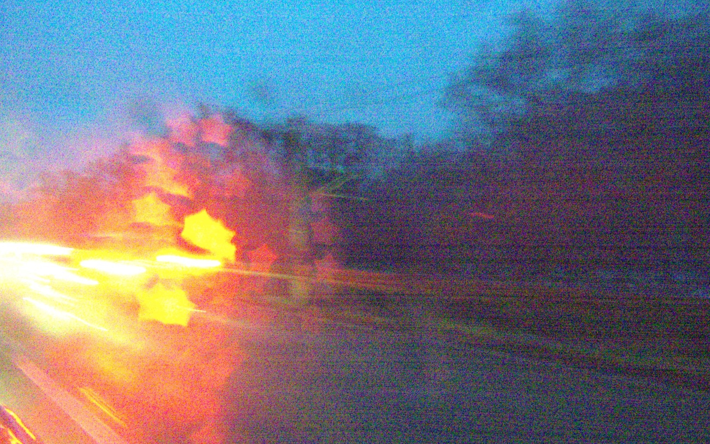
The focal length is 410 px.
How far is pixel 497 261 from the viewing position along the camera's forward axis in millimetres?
29855

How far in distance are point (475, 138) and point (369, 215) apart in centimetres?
1132

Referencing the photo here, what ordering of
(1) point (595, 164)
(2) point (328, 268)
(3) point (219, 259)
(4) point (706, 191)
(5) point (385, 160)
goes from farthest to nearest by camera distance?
1. (5) point (385, 160)
2. (4) point (706, 191)
3. (1) point (595, 164)
4. (2) point (328, 268)
5. (3) point (219, 259)

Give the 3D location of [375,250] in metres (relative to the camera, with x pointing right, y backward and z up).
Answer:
(1.91, -39.35, -2.62)

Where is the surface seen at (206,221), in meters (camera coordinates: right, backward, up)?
(-17.65, -48.57, 0.09)

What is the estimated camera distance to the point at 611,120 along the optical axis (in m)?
17.9

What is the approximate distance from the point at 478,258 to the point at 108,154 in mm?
64420

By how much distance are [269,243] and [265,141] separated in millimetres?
12758

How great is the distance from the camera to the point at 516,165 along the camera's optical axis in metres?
31.3

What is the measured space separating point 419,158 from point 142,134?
117ft

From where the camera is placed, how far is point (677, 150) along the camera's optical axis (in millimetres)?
24056

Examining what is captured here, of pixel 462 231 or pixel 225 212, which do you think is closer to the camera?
pixel 462 231

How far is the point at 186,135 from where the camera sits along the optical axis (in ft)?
157

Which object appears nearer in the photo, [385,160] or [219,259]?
[219,259]

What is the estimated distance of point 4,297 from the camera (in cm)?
926

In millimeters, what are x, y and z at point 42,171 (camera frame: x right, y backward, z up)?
(-58461, -75564, 9173)

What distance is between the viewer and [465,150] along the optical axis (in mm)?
38840

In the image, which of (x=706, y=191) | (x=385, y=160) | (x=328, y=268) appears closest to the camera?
(x=328, y=268)

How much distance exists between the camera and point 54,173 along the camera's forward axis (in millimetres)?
77263

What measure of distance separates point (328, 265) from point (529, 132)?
2839cm

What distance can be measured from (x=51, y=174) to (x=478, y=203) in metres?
84.5

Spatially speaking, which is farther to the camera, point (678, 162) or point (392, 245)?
point (392, 245)

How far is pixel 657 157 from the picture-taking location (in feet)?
95.3
